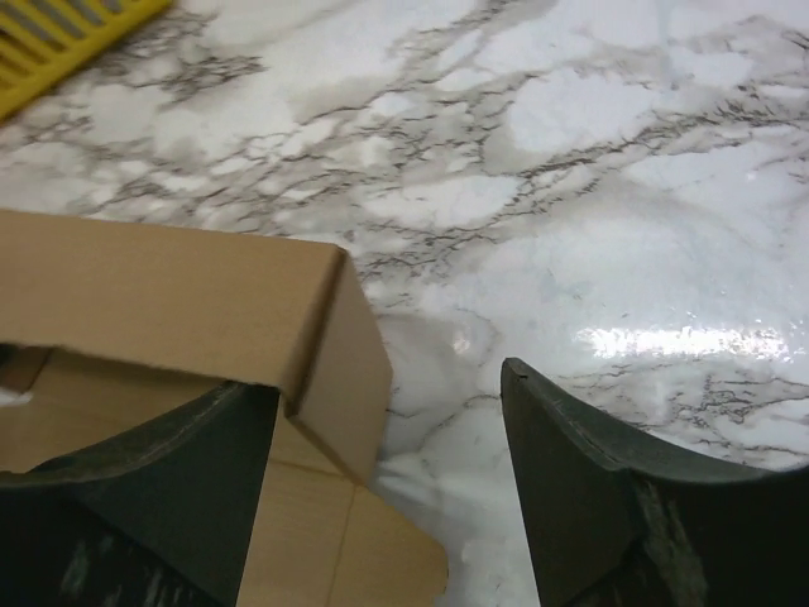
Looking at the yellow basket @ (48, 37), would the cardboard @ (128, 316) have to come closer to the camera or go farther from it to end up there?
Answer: farther
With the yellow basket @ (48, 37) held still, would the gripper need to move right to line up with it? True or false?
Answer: False
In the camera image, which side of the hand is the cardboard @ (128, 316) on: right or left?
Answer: left
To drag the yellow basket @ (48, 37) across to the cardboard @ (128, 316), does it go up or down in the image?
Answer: down
